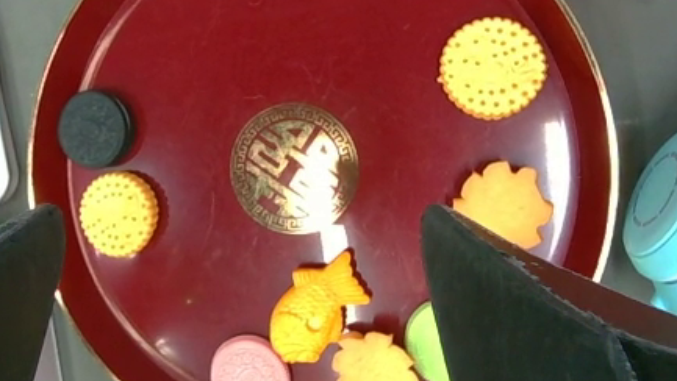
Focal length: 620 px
[request] After turning the picture upside down, would the black cookie at pixel x=94, y=125 end up nearer the top edge than the orange cookie at pixel x=501, y=199?
Options: yes | no
[reply] no
[request] Supposing the image were spun a quarter turn four times, would the orange cookie at pixel x=501, y=199 lie to the right or left of the black cookie at pixel x=94, y=125?
Options: right | left
[reply] right
[request] Tracing a straight line with your finger from the black cookie at pixel x=94, y=125 toward the orange cookie at pixel x=501, y=199, do you move left or right?
Options: left | right
[reply] right
